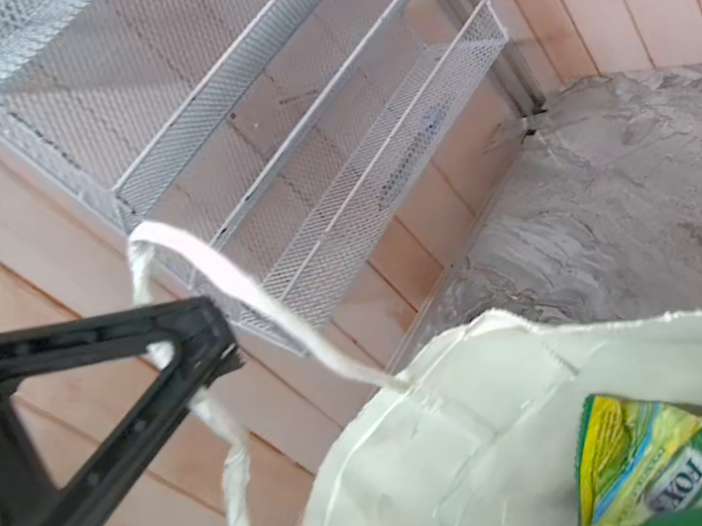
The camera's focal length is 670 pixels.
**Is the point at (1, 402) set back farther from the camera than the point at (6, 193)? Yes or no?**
No.

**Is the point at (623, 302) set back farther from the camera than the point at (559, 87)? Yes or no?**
No.

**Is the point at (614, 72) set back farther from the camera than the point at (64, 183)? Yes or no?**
Yes.

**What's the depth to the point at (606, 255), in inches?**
20.9 inches.

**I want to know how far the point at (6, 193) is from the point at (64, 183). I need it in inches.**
1.9 inches.

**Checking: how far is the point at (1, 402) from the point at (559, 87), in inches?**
25.8 inches.

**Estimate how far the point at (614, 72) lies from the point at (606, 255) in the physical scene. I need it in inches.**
9.2 inches.

